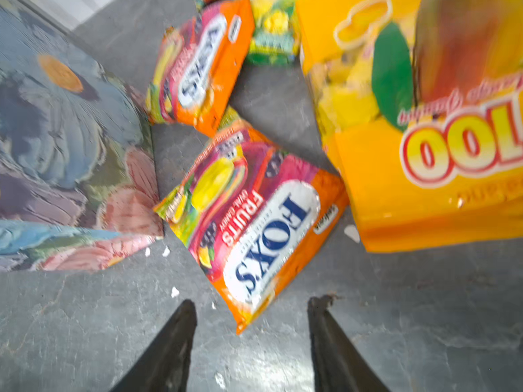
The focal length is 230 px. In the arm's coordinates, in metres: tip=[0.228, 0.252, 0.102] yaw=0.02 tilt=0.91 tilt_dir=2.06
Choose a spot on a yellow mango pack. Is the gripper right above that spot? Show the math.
Yellow mango pack: at (433, 71)
Going straight down, the gripper lands at: (310, 292)
Gap right in the picture ≈ 0.088 m
Gap up in the picture ≈ 0.108 m
Picture right, in the arm's axes = (cos(yaw), sin(yaw)) = (cos(0.02), sin(0.02)) = (1.000, 0.020)
Picture up, in the arm's axes = (-sin(yaw), cos(yaw)) = (-0.020, 1.000)
Move = gap right × picture right + gap up × picture up = 0.088 × (1.000, 0.020) + 0.108 × (-0.020, 1.000) = (0.086, 0.110) m
Target = tip + move = (0.228, 0.252) + (0.086, 0.110) = (0.314, 0.362) m
Length of the move = √(0.086² + 0.110²) = 0.140 m
Lined up (within 0.02 m)? 0.140 ≥ 0.02, so no
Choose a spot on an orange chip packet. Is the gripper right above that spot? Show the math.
Orange chip packet: at (253, 210)
Going straight down, the gripper lands at: (310, 292)
Gap right in the picture ≈ -0.029 m
Gap up in the picture ≈ 0.056 m
Picture right, in the arm's axes = (cos(yaw), sin(yaw)) = (cos(0.02), sin(0.02)) = (1.000, 0.020)
Picture up, in the arm's axes = (-sin(yaw), cos(yaw)) = (-0.020, 1.000)
Move = gap right × picture right + gap up × picture up = -0.029 × (1.000, 0.020) + 0.056 × (-0.020, 1.000) = (-0.030, 0.055) m
Target = tip + move = (0.228, 0.252) + (-0.030, 0.055) = (0.198, 0.307) m
Length of the move = √((-0.030)² + 0.055²) = 0.063 m
Lined up (within 0.02 m)? 0.063 ≥ 0.02, so no
